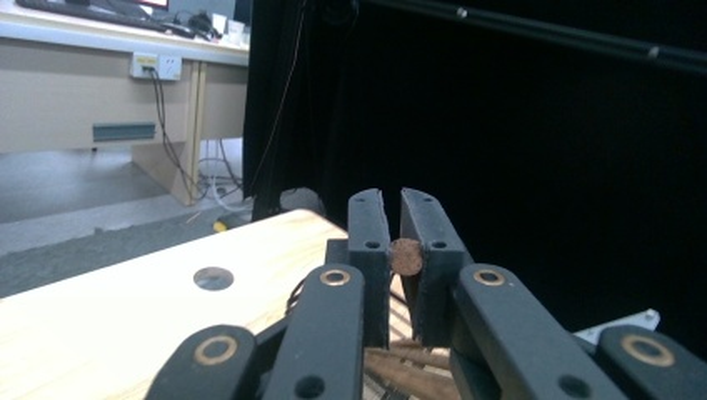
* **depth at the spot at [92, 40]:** 114.3 cm
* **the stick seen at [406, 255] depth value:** 8.7 cm
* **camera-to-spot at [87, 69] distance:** 117.5 cm
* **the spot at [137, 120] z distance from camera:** 136.4 cm
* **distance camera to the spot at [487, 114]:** 113.3 cm
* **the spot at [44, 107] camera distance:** 113.8 cm
